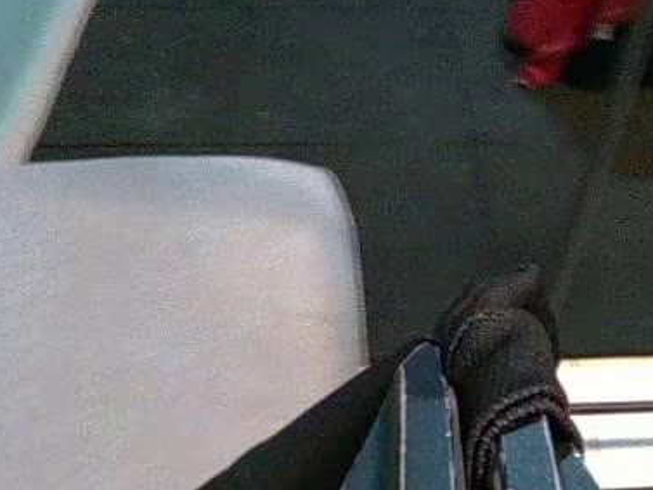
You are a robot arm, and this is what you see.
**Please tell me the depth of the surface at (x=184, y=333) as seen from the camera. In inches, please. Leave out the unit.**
22.6

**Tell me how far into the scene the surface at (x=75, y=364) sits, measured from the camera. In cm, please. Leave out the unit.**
55.7

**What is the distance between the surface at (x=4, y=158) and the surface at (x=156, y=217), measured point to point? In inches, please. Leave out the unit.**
25.2

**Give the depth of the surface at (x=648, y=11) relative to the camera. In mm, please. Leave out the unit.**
478

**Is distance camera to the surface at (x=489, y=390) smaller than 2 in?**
Nope.

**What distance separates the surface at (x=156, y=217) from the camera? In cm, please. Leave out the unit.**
66.1

